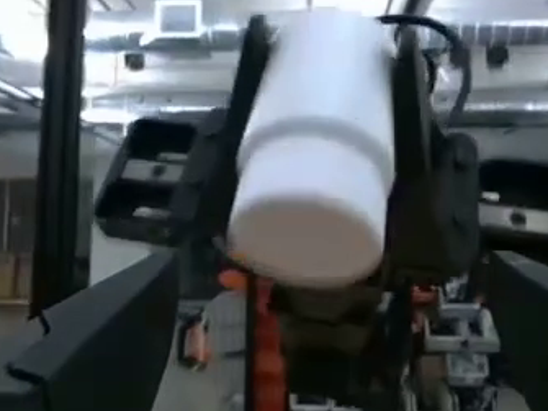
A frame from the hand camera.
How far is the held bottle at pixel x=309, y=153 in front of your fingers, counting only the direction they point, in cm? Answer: 3.3 cm
